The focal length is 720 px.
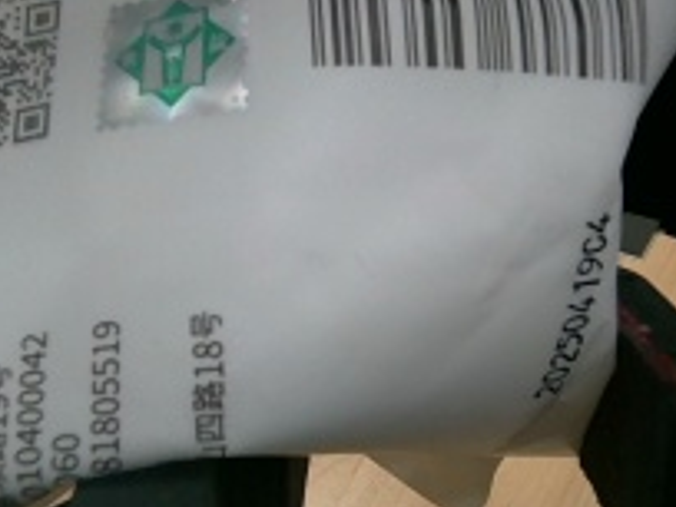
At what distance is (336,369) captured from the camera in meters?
0.06

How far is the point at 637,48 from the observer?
6.4 centimetres

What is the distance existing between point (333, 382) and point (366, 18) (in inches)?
1.26

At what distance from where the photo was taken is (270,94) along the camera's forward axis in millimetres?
65

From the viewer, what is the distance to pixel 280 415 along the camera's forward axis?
6.2cm

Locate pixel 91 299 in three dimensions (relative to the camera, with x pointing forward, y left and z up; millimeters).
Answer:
(63, 21, -4)

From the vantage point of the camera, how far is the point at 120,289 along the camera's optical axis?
0.207 ft

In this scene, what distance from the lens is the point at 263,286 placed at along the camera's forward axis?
6.1 cm

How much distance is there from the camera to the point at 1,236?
66 mm

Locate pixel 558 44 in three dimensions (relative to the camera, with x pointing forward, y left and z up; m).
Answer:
(0.064, -0.020, 0.019)

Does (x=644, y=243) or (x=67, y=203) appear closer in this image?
(x=67, y=203)

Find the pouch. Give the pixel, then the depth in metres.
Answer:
[213,193], 0.064 metres

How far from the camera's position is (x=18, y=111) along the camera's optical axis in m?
0.07

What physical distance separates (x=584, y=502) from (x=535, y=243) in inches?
7.84

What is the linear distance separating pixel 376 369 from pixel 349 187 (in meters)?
0.02
